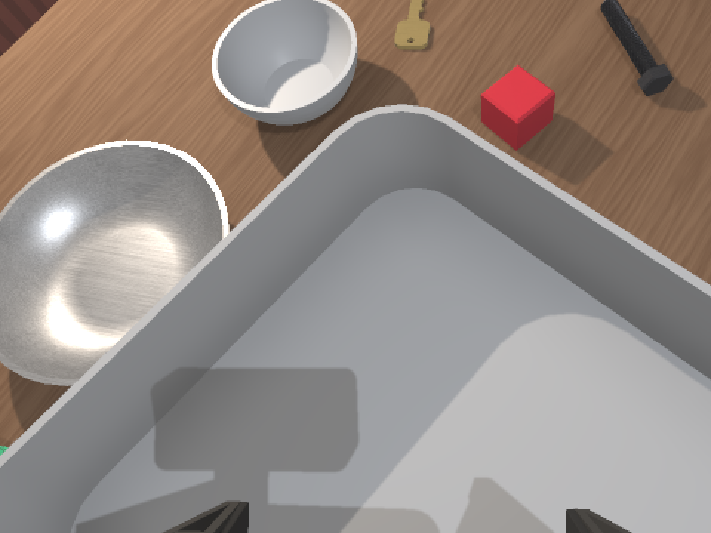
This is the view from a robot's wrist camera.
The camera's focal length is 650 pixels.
Question: Work out how far the key near (412, 28) is from the camera's viewpoint. I need it in centimeters.
Answer: 38.3

Question: Give the depth of pixel (682, 390) relative to the camera. I need it in centimeters.
Answer: 27.3

Question: Find the depth of the bolt near (637, 51). I need it in centimeters.
Answer: 33.7

Question: Pixel (137, 394) is how far from the camera (centimeters)?
Answer: 28.8

Question: What's the range from the camera to the bowl near (91, 253) (centimeters)?
Answer: 36.0

